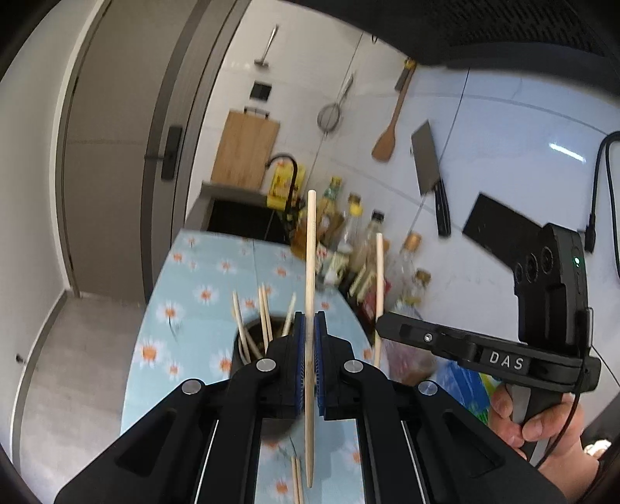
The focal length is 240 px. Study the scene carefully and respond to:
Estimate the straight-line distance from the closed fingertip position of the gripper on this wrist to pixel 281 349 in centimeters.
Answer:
3.9

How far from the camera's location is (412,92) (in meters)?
0.529

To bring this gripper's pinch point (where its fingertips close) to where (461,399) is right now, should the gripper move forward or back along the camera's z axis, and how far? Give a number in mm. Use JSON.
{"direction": "forward", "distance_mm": 147}

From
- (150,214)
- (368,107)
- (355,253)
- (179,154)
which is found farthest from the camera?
(150,214)

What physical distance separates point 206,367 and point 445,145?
652 mm

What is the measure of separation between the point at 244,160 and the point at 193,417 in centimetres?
116.3

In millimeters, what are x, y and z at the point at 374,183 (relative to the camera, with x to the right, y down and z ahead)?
(191, -231, 690)

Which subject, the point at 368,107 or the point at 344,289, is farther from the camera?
the point at 368,107

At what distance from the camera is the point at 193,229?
720mm

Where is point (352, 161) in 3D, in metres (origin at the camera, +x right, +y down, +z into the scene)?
(0.149, -0.361, 0.824)

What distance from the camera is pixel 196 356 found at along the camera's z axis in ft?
1.135

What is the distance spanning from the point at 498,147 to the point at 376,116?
0.493m

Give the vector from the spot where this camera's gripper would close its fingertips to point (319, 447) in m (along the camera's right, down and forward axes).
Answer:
(0.012, 0.242, 0.142)

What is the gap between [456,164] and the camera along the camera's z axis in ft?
1.356

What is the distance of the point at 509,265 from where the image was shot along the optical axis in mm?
295

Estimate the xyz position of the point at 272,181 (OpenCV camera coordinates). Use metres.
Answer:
(-0.189, -0.383, 1.120)

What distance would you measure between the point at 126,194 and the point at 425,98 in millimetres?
1379

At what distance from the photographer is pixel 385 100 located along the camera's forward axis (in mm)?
649

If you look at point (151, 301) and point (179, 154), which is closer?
point (151, 301)

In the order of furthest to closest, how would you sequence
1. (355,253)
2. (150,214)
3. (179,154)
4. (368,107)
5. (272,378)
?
(150,214) > (179,154) > (368,107) > (355,253) > (272,378)

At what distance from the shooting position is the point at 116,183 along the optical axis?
90.6cm

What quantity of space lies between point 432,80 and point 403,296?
0.581m

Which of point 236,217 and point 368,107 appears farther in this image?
point 236,217

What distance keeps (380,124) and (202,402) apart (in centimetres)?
82.6

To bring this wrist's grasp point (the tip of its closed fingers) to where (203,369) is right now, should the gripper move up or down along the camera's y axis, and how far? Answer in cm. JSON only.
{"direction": "down", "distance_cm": 14.2}

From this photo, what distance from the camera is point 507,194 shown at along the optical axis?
11.90 inches

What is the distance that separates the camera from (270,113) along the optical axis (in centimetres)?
97.5
